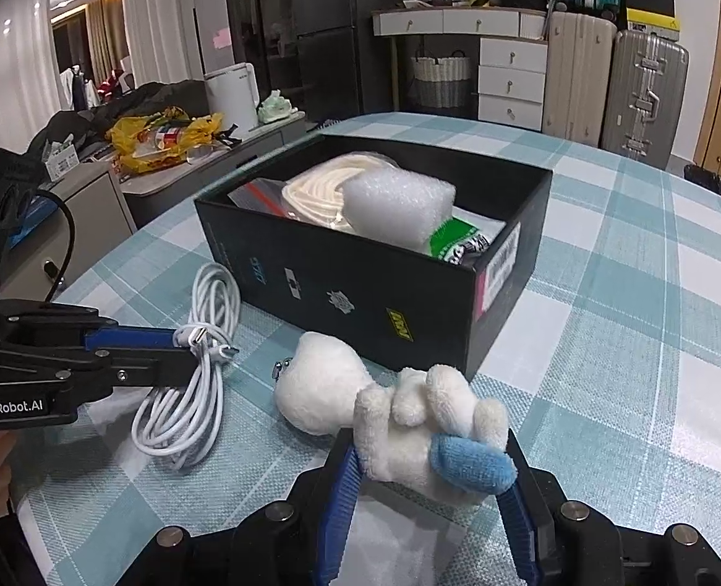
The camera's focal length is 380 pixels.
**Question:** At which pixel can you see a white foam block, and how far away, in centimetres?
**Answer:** <398, 206>, 14 cm

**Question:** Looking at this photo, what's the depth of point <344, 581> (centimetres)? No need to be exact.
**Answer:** Approx. 11 cm

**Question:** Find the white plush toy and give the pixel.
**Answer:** <402, 408>

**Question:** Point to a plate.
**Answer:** I don't see the plate anywhere in the frame.

